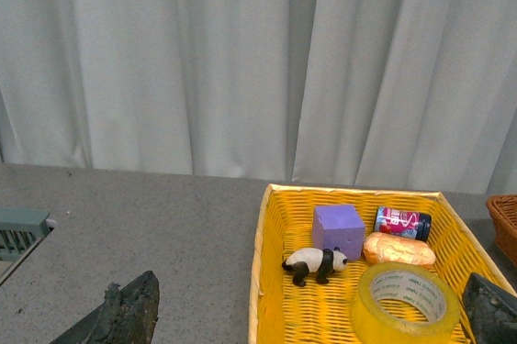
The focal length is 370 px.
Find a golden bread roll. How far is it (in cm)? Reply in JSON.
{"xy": [381, 248], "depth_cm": 49.0}
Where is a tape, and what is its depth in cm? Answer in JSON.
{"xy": [408, 342], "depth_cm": 37.2}
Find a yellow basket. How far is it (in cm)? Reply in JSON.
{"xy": [296, 321], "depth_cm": 43.2}
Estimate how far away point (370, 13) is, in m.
0.572
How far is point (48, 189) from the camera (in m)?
0.670
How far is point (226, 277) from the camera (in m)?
0.499
